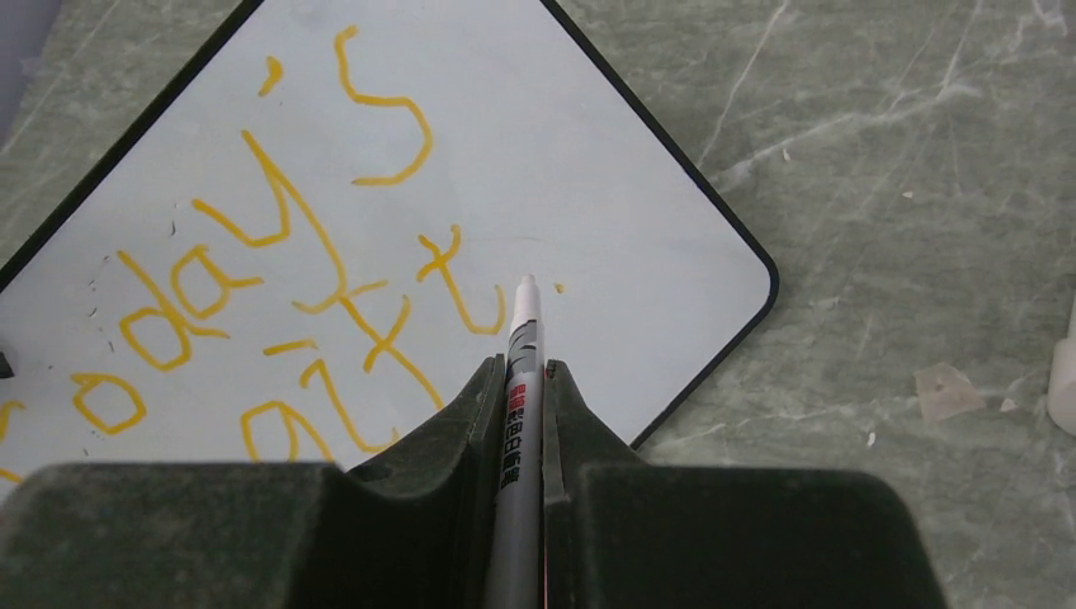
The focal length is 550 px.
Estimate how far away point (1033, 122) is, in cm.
33.2
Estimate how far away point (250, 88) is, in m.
0.257
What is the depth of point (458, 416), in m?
0.100
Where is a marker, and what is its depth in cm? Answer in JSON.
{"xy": [513, 576], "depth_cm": 7.9}
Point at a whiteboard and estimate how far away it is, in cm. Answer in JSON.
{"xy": [251, 314], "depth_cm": 27.9}
